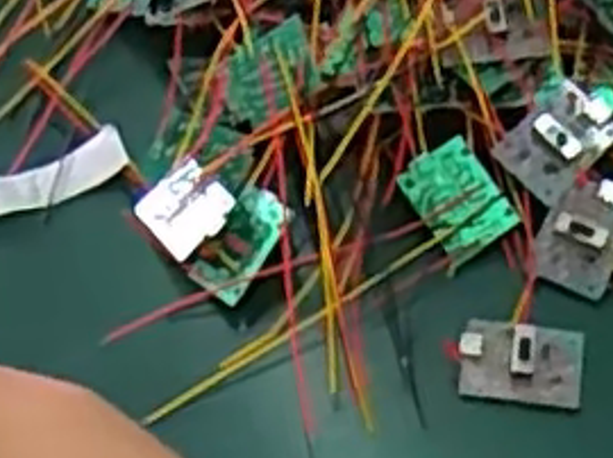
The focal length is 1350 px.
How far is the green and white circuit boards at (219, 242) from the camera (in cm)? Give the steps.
Edge pixels: (145, 192), (248, 292)
Physical size: about 4.7 cm
Apparent size = sqrt((248 - 145)^2 + (292 - 192)^2) = 144 px
Distance = focal length * physical size / apparent size = 1350 * 4.7 / 144 = 44.1 cm
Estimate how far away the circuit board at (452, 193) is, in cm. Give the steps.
Edge pixels: (421, 154), (489, 247)
Physical size: about 3.7 cm
Apparent size = sqrt((489 - 421)^2 + (247 - 154)^2) = 115 px
Distance = focal length * physical size / apparent size = 1350 * 3.7 / 115 = 43.4 cm
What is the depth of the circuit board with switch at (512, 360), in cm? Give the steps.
Edge pixels: (455, 356), (583, 372)
Physical size: about 3.9 cm
Apparent size = sqrt((583 - 455)^2 + (372 - 356)^2) = 129 px
Distance = focal length * physical size / apparent size = 1350 * 3.9 / 129 = 40.8 cm
